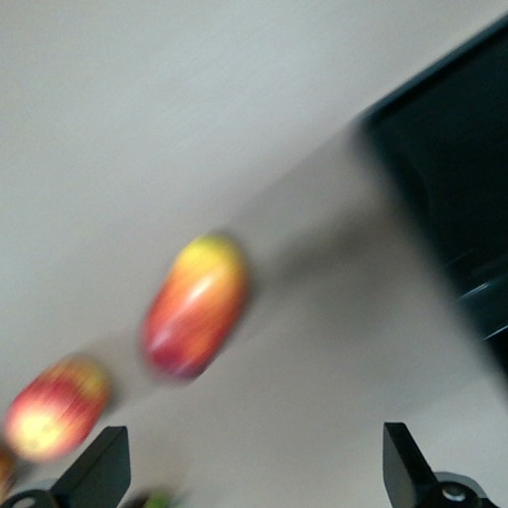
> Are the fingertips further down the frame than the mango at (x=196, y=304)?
Yes.
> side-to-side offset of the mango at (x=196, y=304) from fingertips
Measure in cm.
Relative to the jaws, the side-to-side position of the mango at (x=196, y=304) is 5.4 centimeters to the left.
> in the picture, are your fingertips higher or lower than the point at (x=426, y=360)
The fingertips are lower in the picture.
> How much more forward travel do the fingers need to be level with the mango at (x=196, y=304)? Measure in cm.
Measured along the approach axis, the fingertips are short of the mango at (x=196, y=304) by 14.8 centimeters.
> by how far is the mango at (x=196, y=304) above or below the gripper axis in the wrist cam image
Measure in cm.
In the end effector's frame, the mango at (x=196, y=304)'s up/down displacement from the approach line is 2.6 centimeters up.
